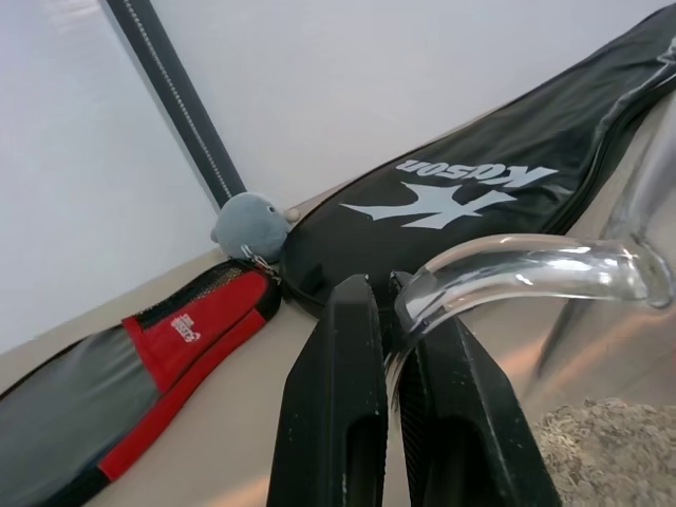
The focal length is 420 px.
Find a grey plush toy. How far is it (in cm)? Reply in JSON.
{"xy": [249, 227], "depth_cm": 38.4}
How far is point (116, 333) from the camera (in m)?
0.371
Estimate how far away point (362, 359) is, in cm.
6.3
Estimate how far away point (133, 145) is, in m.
0.620
